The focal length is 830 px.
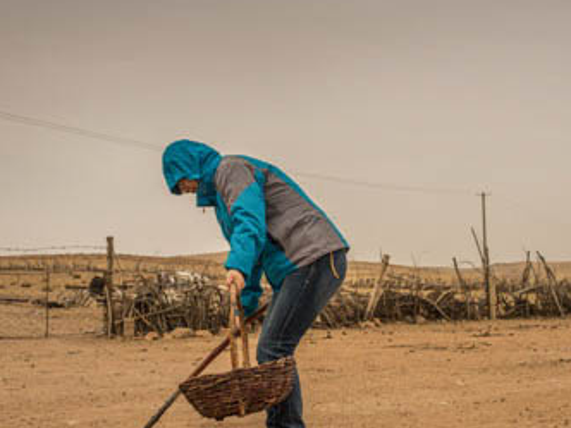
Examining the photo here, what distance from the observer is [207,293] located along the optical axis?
52.8 ft

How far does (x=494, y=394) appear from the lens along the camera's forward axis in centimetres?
773

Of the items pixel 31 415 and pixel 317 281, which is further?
pixel 31 415

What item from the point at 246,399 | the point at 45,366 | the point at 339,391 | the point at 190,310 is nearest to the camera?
the point at 246,399

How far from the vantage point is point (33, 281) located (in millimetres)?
42588

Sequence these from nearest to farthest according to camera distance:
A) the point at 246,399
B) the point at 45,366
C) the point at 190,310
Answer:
the point at 246,399, the point at 45,366, the point at 190,310

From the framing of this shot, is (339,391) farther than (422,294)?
No

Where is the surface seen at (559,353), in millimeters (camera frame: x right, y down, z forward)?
(3781, 1922, 11339)

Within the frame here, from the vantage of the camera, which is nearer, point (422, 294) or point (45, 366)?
point (45, 366)

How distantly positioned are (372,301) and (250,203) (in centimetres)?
1406

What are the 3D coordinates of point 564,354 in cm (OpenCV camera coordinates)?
(377, 190, 1108)

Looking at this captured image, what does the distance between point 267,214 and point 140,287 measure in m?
11.7

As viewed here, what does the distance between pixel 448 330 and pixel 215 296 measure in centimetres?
470

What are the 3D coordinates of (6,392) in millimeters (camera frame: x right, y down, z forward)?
(-2828, 1815, 8565)

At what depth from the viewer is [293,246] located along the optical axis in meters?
4.34

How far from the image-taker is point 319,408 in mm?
7213

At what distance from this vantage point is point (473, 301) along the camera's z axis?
64.8ft

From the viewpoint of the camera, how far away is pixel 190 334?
15570 mm

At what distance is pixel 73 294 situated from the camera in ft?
87.8

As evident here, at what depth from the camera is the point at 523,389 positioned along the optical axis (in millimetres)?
7970

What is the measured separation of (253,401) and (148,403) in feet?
12.9

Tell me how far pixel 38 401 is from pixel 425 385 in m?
3.81

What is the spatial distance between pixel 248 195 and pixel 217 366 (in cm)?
677
